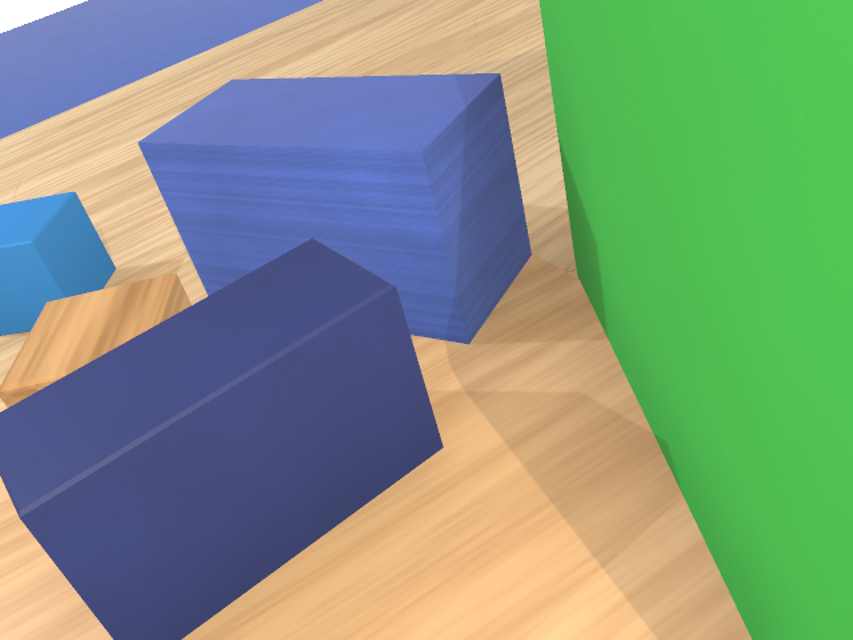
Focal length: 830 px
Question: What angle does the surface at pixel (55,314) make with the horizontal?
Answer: 0°

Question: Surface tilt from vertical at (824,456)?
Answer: 0°

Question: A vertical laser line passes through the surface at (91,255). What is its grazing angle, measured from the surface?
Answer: 0°

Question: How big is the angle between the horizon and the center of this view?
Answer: 35°

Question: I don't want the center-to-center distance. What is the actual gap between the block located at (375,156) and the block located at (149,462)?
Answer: 1.0 inches

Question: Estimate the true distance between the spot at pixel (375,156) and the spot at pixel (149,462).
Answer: 3.8 inches

